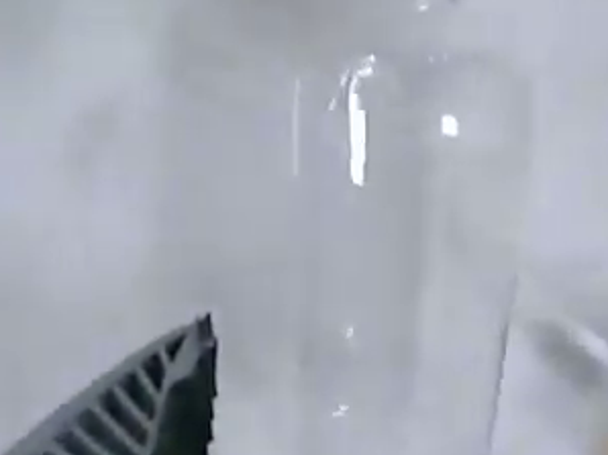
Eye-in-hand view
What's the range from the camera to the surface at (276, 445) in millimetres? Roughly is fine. 203 mm
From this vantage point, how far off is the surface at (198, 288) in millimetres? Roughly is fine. 186 mm
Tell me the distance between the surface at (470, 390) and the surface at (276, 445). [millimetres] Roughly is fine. 44 mm
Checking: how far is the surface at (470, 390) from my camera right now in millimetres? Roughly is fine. 197 mm
